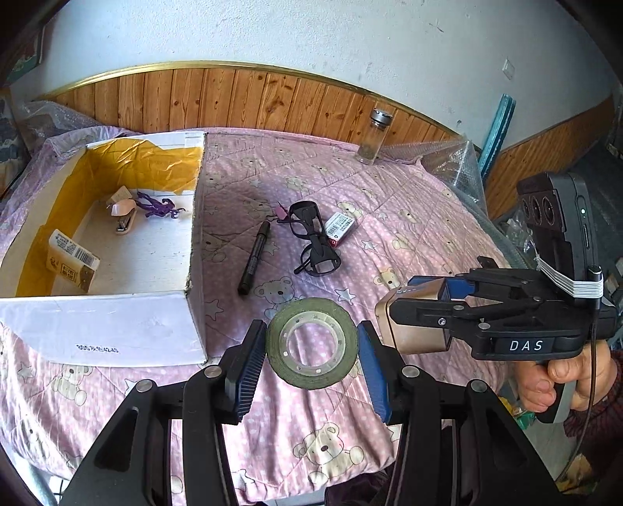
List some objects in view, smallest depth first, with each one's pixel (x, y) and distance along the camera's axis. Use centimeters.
1. black marker pen: [245, 286], 27.5 cm
2. black glasses: [318, 258], 32.2 cm
3. glass jar: [372, 139], 66.8 cm

